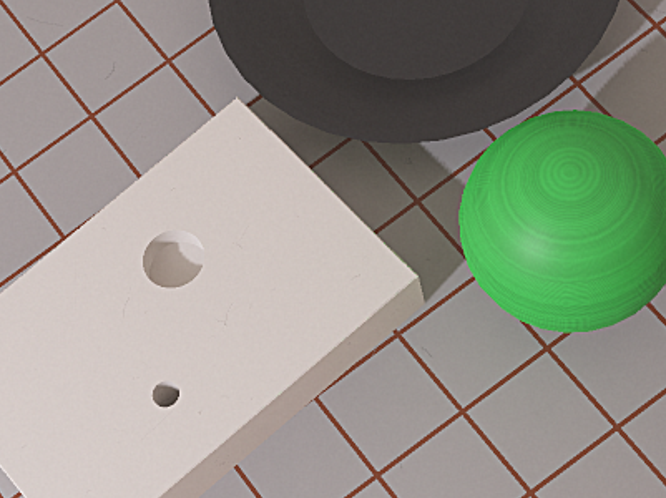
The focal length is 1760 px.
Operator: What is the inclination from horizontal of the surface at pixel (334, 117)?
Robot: Roughly 23 degrees
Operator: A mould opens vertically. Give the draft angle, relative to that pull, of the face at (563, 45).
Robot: Roughly 66 degrees
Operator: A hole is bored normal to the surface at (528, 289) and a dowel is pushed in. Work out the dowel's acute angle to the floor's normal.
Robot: Roughly 66 degrees
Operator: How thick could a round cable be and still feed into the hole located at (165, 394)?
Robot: Roughly 9 millimetres
